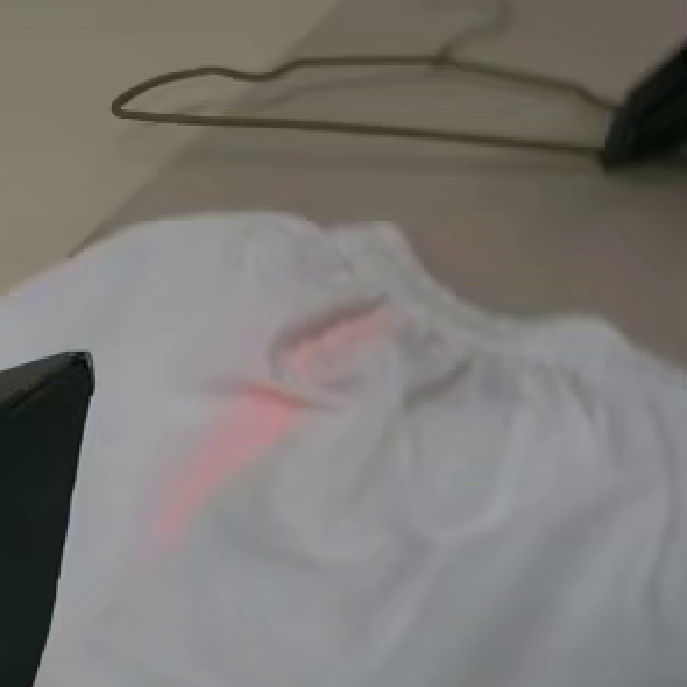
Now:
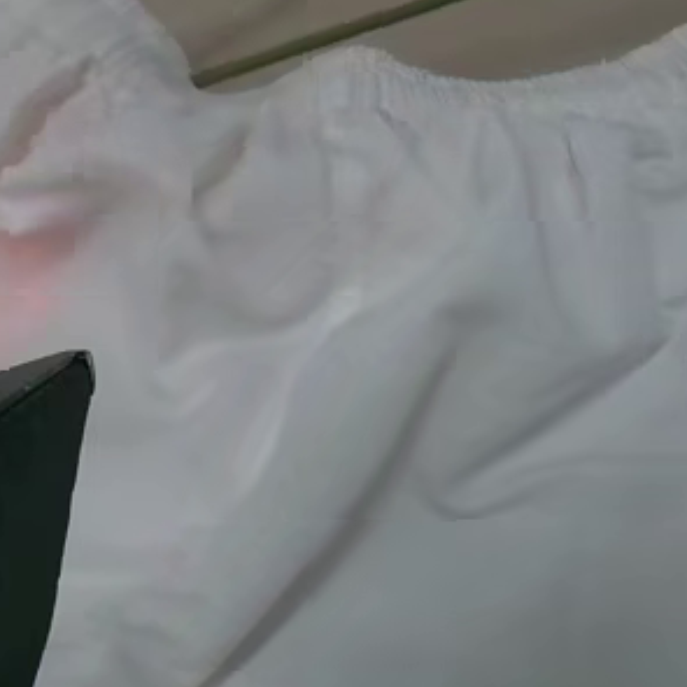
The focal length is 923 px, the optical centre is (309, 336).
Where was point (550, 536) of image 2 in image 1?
out of view
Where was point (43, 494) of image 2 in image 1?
on the gripper
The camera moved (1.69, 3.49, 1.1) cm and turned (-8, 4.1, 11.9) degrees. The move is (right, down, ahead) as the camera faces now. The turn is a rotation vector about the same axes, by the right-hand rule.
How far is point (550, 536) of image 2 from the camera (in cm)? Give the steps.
In image 1: out of view, so can't triangulate
Depth by eye: about 18.1 cm
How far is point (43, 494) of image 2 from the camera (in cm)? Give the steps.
In image 1: it moves with the camera, so can't triangulate
Depth by eye: about 8.6 cm
